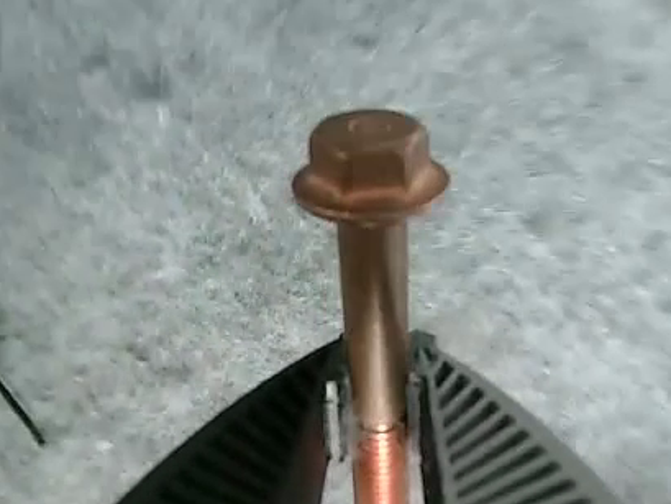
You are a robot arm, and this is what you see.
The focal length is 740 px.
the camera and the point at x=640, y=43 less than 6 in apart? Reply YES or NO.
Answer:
NO.
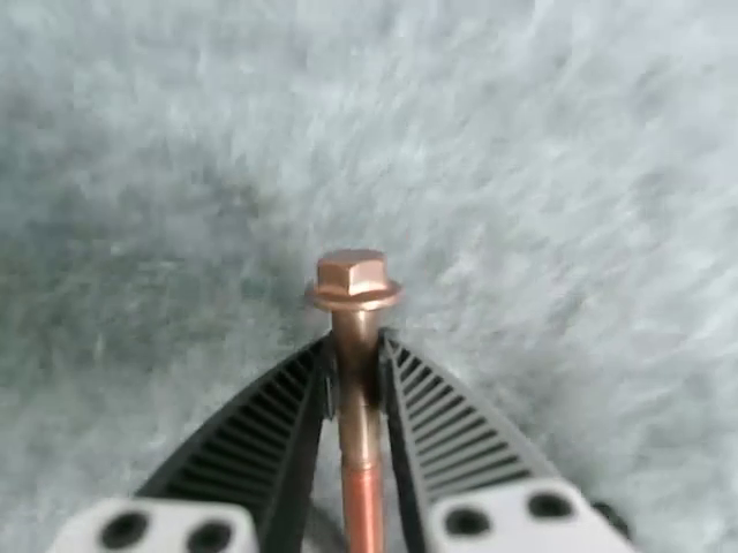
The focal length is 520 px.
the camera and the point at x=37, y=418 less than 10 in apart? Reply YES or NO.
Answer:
YES.
